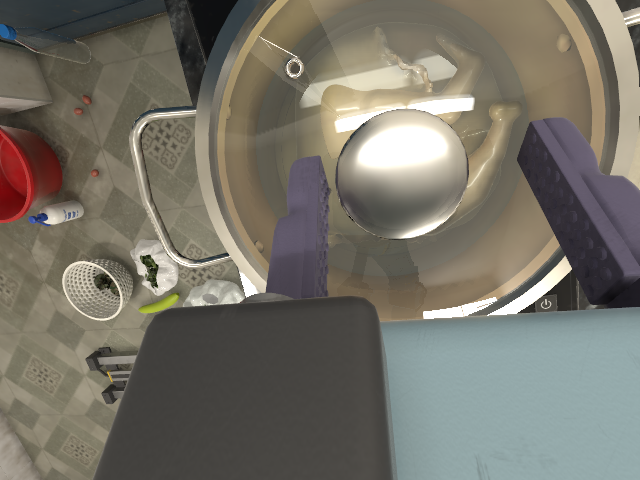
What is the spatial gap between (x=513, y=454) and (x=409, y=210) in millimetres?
75

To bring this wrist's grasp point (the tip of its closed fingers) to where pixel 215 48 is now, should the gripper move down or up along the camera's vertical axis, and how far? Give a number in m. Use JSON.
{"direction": "up", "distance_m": 0.059}

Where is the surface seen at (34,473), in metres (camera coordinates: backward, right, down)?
(-1.898, -1.725, 1.411)

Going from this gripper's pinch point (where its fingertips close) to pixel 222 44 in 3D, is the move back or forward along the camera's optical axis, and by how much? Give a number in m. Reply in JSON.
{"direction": "forward", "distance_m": 0.020}

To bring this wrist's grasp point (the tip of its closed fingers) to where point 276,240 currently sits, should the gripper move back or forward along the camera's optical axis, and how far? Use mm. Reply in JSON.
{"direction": "back", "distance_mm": 25}

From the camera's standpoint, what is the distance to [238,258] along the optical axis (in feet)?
0.552

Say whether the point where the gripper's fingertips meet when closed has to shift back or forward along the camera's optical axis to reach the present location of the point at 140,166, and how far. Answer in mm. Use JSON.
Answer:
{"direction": "forward", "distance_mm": 58}

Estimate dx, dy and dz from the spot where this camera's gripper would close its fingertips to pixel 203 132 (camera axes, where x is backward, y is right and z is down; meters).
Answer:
(-0.033, -0.058, -0.026)

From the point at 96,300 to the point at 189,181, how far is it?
69.9cm

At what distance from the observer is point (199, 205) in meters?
1.197

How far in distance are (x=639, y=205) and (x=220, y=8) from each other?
0.968 feet

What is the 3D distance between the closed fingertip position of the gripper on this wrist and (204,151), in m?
0.071

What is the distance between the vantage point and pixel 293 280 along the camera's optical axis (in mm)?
81

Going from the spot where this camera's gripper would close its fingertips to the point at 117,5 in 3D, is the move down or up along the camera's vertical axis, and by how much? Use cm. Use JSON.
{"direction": "up", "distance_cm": 66.0}

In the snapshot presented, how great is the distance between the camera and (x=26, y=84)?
1.071 metres

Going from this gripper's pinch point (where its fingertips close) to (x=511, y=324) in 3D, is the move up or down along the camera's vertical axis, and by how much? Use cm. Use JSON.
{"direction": "down", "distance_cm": 4.0}

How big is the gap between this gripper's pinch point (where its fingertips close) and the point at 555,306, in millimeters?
284

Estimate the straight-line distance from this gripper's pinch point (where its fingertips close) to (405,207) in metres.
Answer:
0.032

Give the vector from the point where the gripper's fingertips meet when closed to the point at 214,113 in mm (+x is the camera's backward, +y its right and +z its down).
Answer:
(-30, -52, -34)

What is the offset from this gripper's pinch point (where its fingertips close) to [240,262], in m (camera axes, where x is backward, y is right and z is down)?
(-0.053, -0.045, 0.038)
